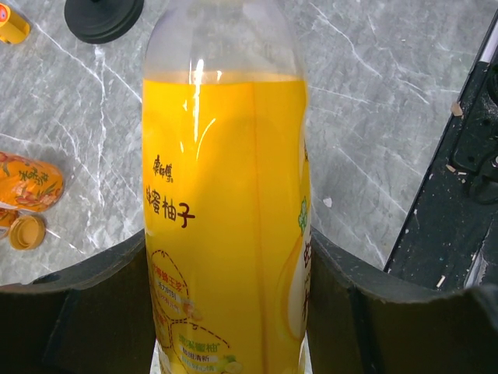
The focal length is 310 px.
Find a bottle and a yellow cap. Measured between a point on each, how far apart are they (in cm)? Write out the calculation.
Bottle: at (227, 204), depth ~ 7.6 cm
Yellow cap: at (26, 234), depth ~ 36.1 cm
Difference in the image plane ~ 26.5 cm
Depth difference = 36.1 - 7.6 = 28.5 cm
Total distance = sqrt(difference in the image plane**2 + depth difference**2) = sqrt(26.5**2 + 28.5**2) = 38.9 cm
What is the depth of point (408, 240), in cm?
28.4
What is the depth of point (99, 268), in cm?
8.2
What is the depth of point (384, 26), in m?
0.342
